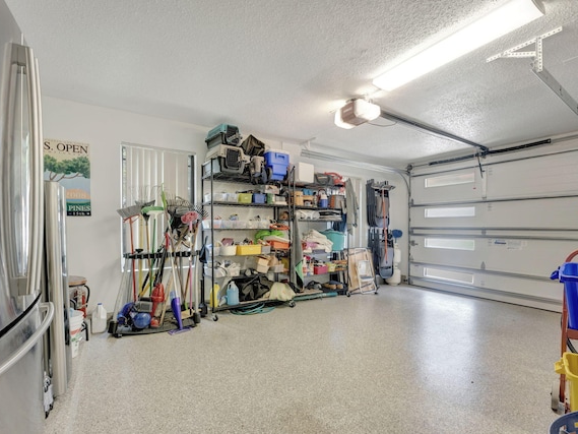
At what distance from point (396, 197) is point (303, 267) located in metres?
3.44

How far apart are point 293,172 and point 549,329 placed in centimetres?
387

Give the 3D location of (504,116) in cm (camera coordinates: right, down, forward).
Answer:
(283, -133, 375)

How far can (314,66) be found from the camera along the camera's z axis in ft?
8.24

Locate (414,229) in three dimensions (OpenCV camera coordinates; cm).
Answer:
(285, 28, 638)

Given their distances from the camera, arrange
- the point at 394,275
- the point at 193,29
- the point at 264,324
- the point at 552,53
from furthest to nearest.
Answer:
1. the point at 394,275
2. the point at 264,324
3. the point at 552,53
4. the point at 193,29

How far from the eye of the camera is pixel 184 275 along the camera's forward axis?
3.89 m

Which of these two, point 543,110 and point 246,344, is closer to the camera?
point 246,344

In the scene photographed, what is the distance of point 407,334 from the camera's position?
3.15m

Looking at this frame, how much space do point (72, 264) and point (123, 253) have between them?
20.8 inches

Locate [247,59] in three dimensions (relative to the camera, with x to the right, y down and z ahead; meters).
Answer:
(-0.37, -1.38, 2.39)

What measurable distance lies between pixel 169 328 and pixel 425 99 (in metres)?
3.92

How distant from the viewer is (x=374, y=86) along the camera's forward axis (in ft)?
9.51

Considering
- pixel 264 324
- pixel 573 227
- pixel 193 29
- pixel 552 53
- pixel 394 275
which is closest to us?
pixel 193 29

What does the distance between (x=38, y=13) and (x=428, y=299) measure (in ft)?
19.2

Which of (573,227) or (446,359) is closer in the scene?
(446,359)

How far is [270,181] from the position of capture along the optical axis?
14.2 feet

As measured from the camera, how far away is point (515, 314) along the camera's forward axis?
4.16m

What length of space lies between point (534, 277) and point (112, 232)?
6.33 m

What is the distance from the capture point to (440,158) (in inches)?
234

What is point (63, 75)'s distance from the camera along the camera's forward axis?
2.56 metres

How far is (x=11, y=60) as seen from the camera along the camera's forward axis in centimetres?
80
